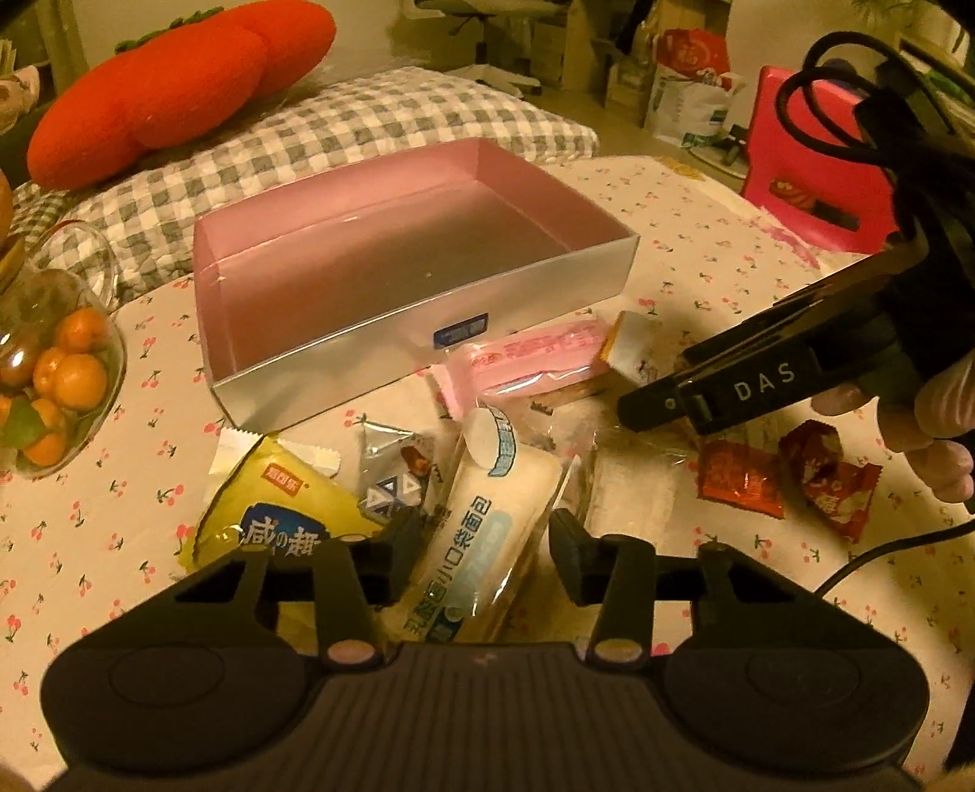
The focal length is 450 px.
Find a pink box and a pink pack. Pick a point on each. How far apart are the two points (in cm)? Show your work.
Pink box: pixel (336, 281), depth: about 28.3 cm
Pink pack: pixel (549, 359), depth: about 20.7 cm
Offset in the image plane: about 14.3 cm
Depth offset = 28.3 - 20.7 = 7.6 cm
Distance = sqrt(offset in the image plane^2 + depth offset^2) = sqrt(14.3^2 + 7.6^2) = 16.2 cm
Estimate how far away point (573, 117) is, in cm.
151.3
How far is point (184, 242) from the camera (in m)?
0.281
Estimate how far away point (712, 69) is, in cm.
108.6
